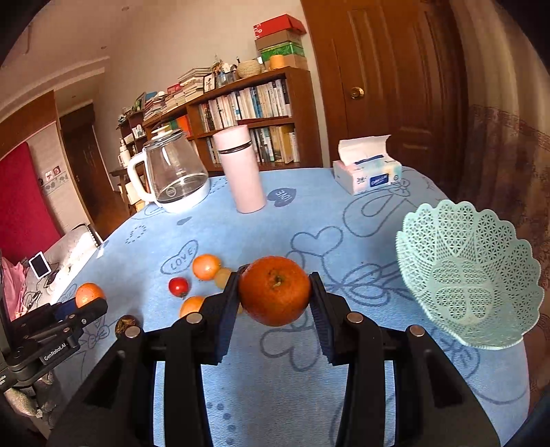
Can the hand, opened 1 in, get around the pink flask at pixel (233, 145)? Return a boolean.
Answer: False
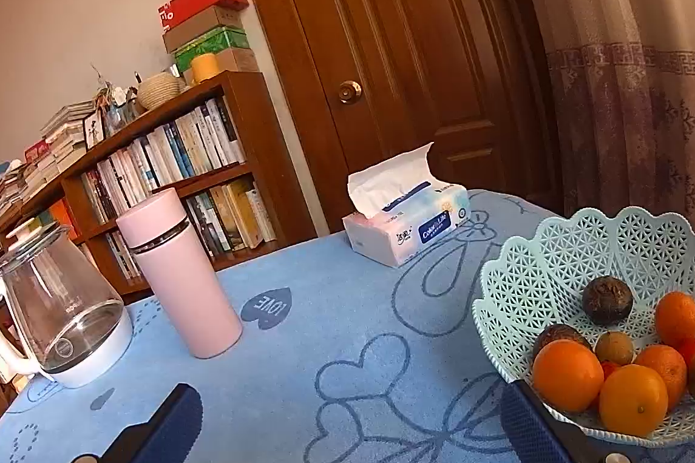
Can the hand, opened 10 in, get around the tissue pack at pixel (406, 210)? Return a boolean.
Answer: True
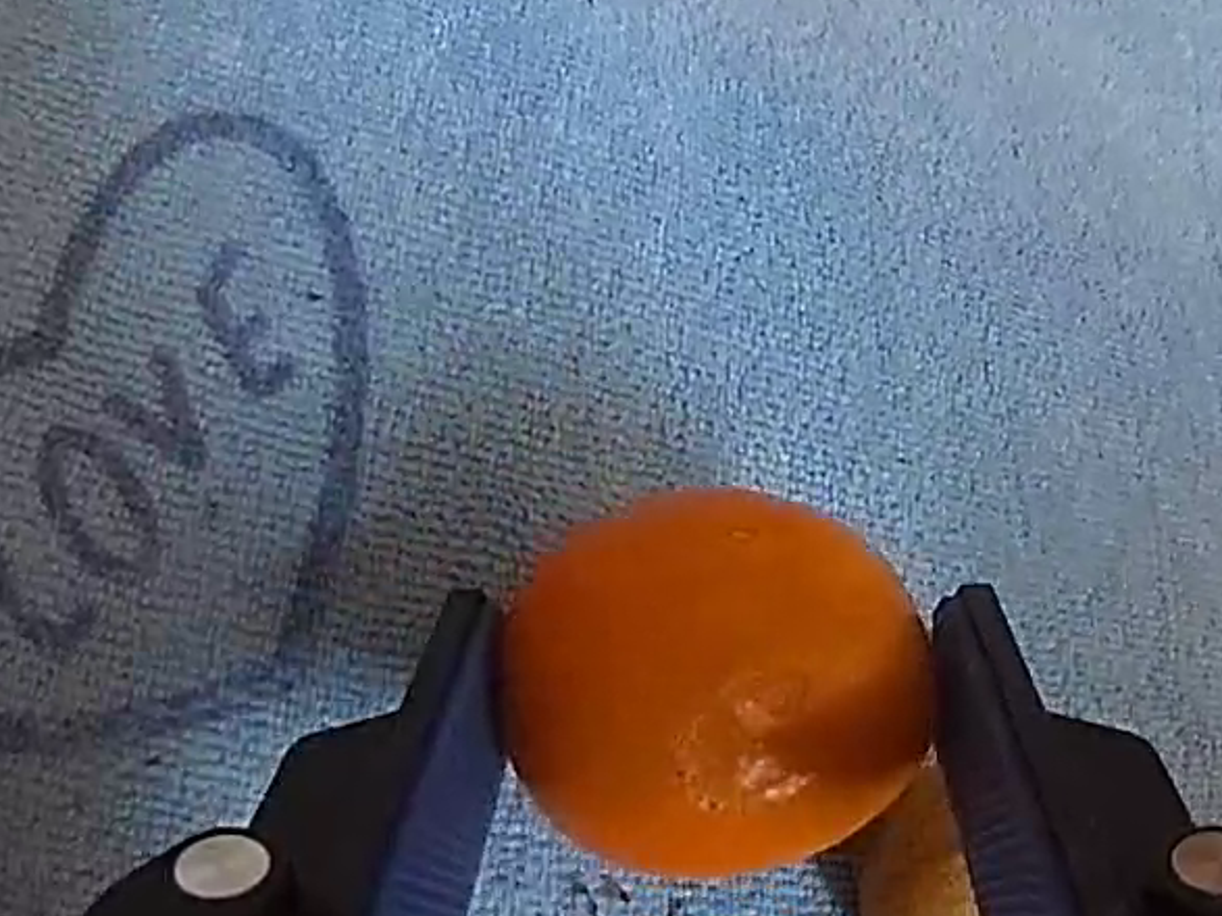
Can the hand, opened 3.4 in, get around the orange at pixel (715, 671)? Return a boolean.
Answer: True
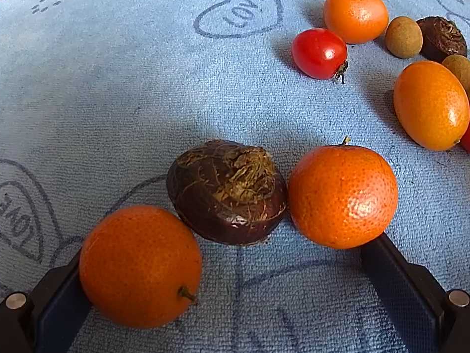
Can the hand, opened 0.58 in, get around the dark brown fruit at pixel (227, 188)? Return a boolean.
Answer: False
